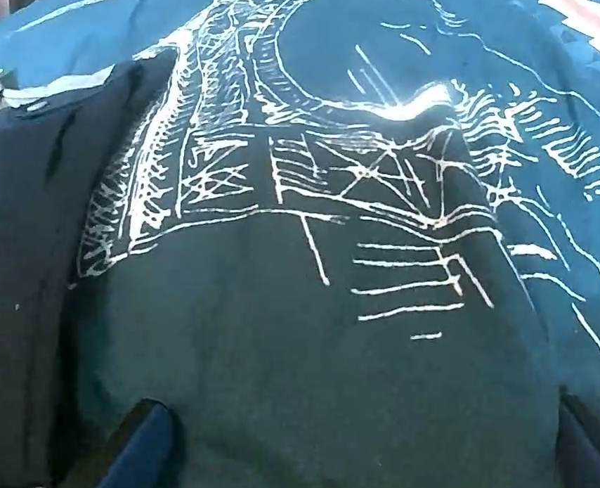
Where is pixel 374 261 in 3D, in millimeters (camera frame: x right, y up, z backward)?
(19, -4, -111)

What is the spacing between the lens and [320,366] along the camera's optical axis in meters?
0.096

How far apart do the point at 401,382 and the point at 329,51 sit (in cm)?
17.1

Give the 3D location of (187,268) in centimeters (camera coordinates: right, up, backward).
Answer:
(-3.4, -0.7, -12.8)

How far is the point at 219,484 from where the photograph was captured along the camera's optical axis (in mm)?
84

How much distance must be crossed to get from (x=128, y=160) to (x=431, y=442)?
16.5cm

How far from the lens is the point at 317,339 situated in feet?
0.331

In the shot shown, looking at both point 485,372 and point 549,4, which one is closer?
point 485,372

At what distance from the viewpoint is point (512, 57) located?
163 mm

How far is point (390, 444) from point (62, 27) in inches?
23.54

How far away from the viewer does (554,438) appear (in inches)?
3.00

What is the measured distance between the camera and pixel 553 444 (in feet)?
0.248

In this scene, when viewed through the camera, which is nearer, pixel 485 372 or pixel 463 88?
pixel 485 372

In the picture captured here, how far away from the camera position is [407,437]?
0.081 metres

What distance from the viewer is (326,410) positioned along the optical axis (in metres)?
0.089

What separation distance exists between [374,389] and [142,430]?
53 mm

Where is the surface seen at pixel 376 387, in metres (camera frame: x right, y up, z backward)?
(0.016, -0.031, -0.089)

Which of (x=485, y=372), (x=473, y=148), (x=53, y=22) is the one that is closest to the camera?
(x=485, y=372)

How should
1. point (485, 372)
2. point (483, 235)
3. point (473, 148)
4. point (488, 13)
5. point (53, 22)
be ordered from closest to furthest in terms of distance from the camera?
point (485, 372)
point (483, 235)
point (473, 148)
point (488, 13)
point (53, 22)

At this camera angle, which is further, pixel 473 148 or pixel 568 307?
pixel 473 148

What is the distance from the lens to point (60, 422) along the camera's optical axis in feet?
0.327

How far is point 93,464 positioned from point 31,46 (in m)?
0.545

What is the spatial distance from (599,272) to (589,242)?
0.011m
